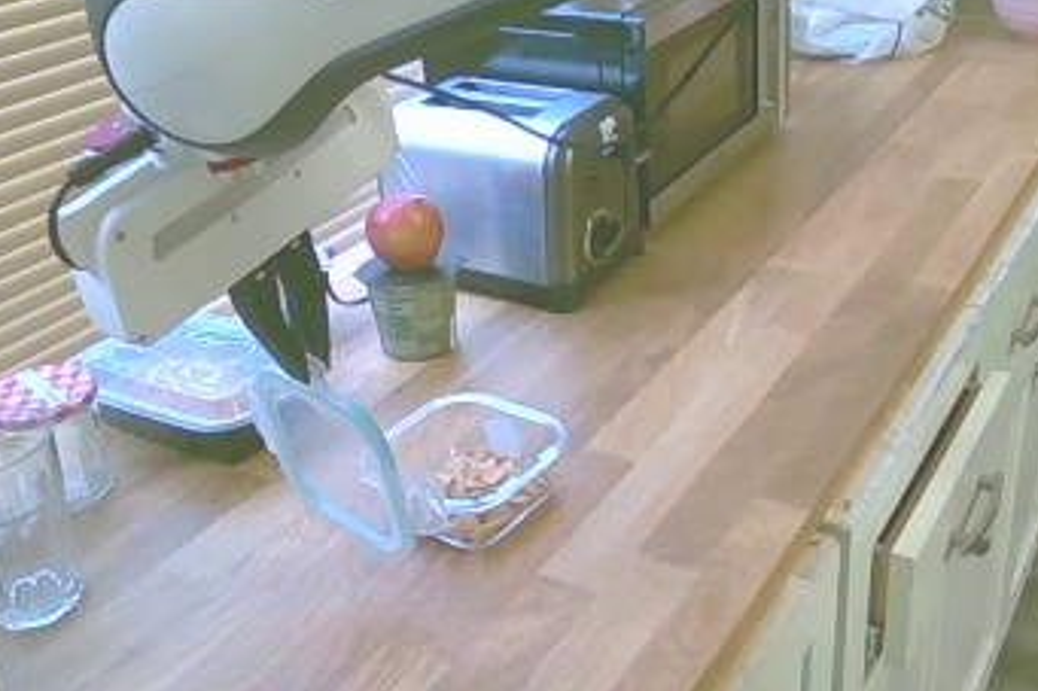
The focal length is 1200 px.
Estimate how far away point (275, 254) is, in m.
0.656
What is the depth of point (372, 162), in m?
0.685
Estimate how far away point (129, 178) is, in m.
0.574
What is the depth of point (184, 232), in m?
0.596
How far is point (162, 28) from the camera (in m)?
0.419
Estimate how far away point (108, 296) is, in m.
0.573
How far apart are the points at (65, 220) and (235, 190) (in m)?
0.088
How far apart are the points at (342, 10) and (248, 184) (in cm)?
23.0
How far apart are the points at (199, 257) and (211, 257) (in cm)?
0.8
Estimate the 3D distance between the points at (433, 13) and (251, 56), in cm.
6.8
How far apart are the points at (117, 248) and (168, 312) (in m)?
0.049
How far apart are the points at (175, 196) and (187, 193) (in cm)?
0.7
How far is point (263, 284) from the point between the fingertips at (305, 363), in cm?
8.0
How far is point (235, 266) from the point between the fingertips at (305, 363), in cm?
11.0
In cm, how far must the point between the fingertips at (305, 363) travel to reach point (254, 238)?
11.4
